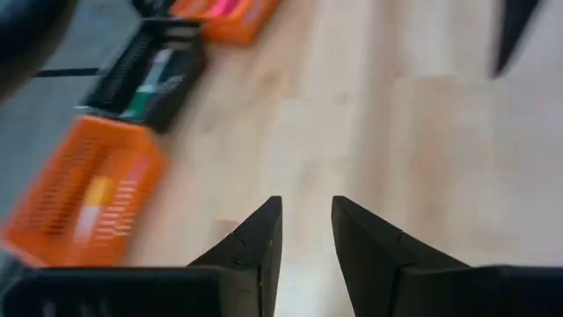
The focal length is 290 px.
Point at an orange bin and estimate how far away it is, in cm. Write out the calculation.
Position in the image: (75, 217)
Opposite edges: (44, 168), (134, 226)
Size in pixels = sqrt((134 - 44)^2 + (226 - 168)^2) = 107 px
Actual size ≈ 12.0 cm
Distance = focal length * actual size / size in pixels = 290 * 12.0 / 107 = 32.5 cm
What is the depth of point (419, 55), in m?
0.306
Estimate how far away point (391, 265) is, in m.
0.062
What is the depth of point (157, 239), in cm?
29.6
